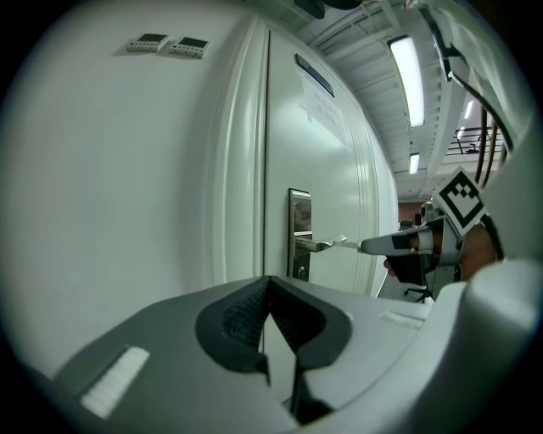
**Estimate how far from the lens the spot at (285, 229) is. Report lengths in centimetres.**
27.2 cm

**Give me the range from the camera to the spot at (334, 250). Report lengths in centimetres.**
40.4 cm

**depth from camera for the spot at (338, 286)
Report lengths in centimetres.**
44.4 cm

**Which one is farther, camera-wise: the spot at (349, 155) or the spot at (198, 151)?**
The spot at (349, 155)

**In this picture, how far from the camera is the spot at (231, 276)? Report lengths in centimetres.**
18.7 cm

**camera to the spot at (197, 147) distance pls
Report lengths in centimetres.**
17.0 cm

